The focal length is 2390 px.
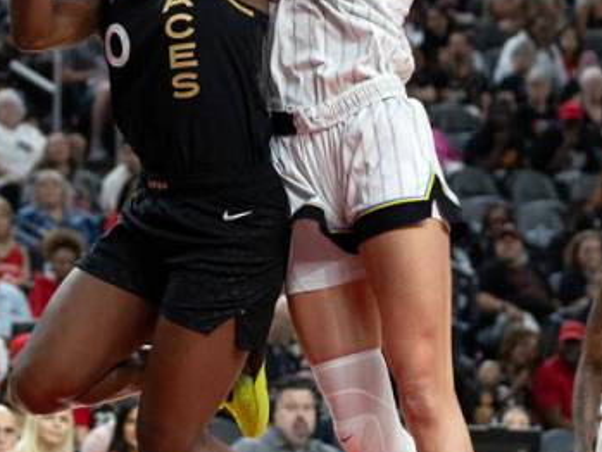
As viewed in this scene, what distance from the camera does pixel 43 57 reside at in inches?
748

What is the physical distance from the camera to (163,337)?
6.05 metres

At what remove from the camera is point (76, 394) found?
618 centimetres

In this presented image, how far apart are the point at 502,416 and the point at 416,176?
8.96 metres

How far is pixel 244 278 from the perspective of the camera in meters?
6.08

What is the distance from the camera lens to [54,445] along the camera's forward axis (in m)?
12.8

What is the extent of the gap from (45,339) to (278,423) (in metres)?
7.57

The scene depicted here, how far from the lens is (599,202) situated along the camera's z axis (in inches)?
724

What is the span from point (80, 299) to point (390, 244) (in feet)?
2.72

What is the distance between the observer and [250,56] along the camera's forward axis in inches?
241

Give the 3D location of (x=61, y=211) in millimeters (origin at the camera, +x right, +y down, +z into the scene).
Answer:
(-1632, -101, 16255)

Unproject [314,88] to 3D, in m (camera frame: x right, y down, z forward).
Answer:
(0.03, -0.35, 6.15)

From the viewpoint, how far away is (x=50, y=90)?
1847 cm

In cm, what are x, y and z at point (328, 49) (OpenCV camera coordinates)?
(7, -45, 614)

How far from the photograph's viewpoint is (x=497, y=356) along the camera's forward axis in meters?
15.8

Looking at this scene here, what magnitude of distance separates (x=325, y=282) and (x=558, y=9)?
15418 mm
